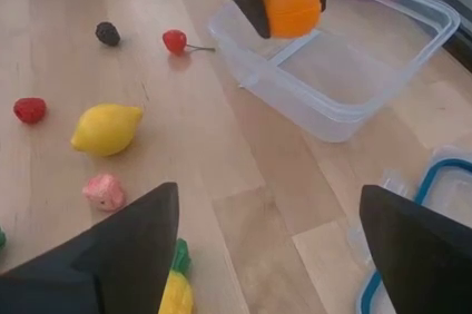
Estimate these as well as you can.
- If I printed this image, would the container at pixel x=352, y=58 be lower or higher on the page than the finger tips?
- In the image, the container at pixel x=352, y=58 appears higher than the finger tips.
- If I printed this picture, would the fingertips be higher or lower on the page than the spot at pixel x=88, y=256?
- In the picture, the fingertips appear higher than the spot at pixel x=88, y=256.
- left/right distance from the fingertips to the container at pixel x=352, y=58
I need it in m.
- Lining my fingers up with the container at pixel x=352, y=58 takes a sideways move of 0.11 m right.
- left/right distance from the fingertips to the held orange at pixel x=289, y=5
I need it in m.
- Lining my fingers up with the held orange at pixel x=289, y=5 takes a sideways move of 0.03 m right.
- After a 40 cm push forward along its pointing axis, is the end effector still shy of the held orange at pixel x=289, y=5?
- no
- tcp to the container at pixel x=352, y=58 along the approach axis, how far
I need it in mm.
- The forward distance from the fingertips along the tool axis to the container at pixel x=352, y=58 is 295 mm.
